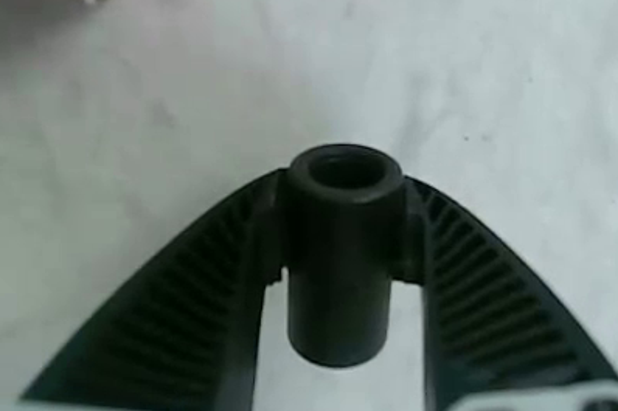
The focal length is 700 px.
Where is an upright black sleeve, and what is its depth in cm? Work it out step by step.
Pixel: (342, 275)
Edge pixels: (350, 145), (350, 366)
Span in the image = 366 − 145 = 221 px
True span ≈ 4.2 cm
Distance from the camera = focal length × true span / span in the image = 700 × 4.2 / 221 = 13.3 cm
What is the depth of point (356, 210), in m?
0.118
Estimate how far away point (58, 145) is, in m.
0.149
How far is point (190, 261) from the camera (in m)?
0.108
